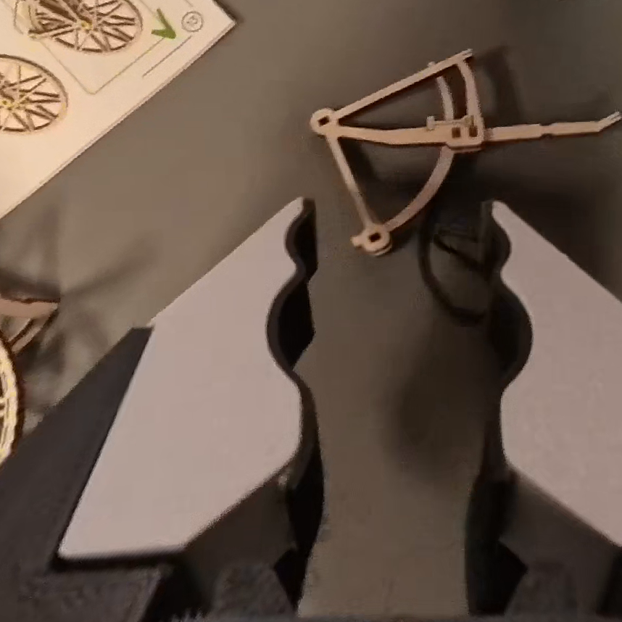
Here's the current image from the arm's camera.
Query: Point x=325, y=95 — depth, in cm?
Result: 16.8 cm
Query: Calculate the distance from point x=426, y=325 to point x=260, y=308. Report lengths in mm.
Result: 72 mm
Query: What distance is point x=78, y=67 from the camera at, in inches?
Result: 7.0 in
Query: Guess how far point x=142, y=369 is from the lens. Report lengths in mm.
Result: 91 mm
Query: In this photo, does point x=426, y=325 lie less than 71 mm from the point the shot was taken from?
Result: Nope
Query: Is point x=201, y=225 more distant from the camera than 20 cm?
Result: Nope
